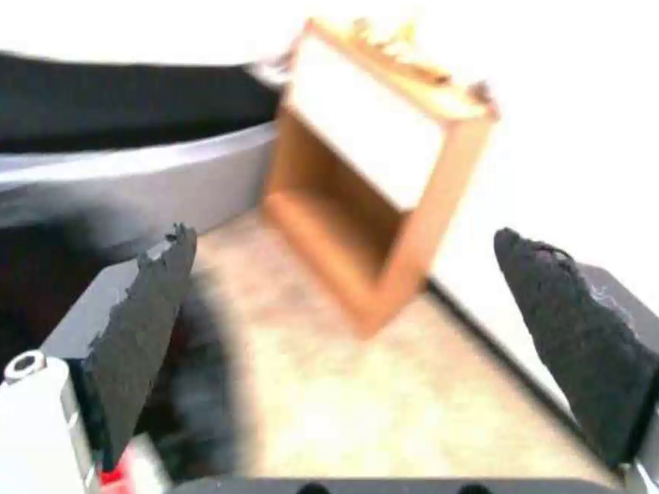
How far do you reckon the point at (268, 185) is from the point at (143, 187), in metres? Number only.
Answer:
0.346
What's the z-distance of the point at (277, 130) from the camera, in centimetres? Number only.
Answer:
98.2
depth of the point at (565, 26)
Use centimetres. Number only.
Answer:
79.5
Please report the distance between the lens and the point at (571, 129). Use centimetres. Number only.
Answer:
82.7
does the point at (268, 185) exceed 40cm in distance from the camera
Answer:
yes
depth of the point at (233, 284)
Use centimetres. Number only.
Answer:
83.1
